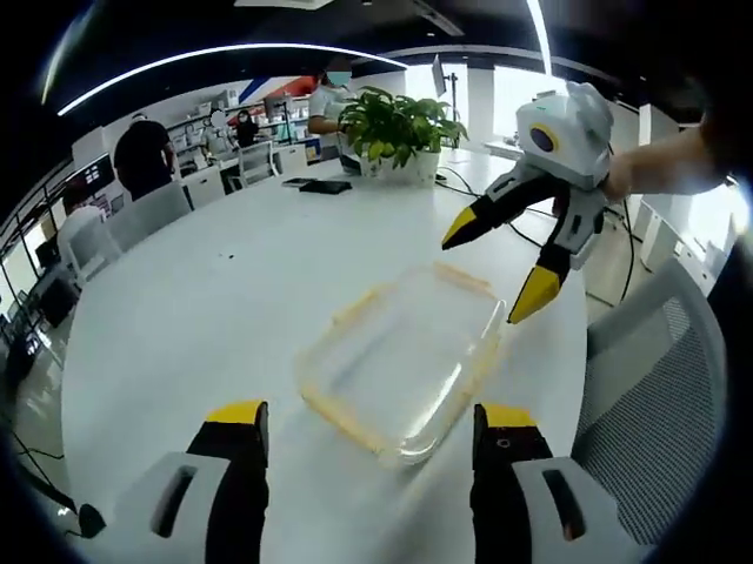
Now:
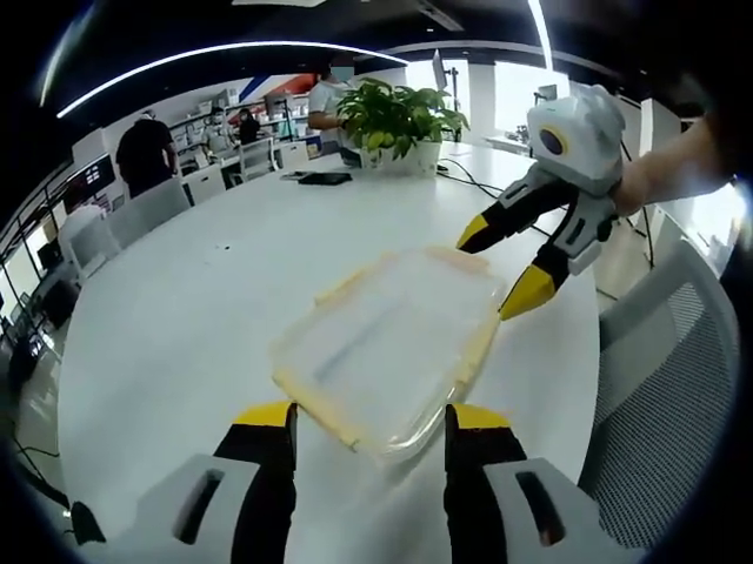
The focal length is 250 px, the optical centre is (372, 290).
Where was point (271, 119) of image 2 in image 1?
[270, 121]
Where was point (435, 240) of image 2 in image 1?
[437, 255]
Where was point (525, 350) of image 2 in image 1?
[514, 360]
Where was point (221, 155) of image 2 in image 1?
[220, 157]
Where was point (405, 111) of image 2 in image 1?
[405, 121]
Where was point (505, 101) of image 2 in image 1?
[503, 107]
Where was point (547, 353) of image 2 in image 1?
[535, 362]
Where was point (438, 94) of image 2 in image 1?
[438, 105]
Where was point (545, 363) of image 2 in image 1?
[533, 372]
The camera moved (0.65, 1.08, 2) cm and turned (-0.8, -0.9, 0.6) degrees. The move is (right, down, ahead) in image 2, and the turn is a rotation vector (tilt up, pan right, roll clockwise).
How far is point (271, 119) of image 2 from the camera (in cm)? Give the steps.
Match in image 1: (270, 121)
Lens distortion: too large to triangulate
Estimated depth ≈ 370.7 cm
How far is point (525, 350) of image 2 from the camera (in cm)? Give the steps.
Match in image 1: (514, 360)
Lens distortion: too large to triangulate
Estimated depth ≈ 20.7 cm
